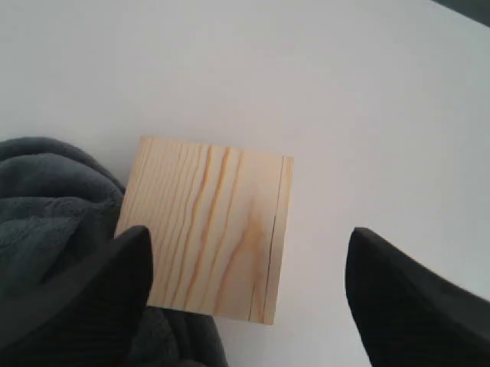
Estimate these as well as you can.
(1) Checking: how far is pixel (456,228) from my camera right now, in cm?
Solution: 24.0 cm.
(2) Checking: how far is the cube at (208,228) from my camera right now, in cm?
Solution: 16.5 cm.
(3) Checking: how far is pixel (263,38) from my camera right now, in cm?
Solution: 29.3 cm.
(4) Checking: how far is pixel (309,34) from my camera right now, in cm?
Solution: 29.0 cm.
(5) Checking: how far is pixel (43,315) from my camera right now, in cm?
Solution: 6.6 cm.
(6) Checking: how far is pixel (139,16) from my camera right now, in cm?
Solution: 30.9 cm.
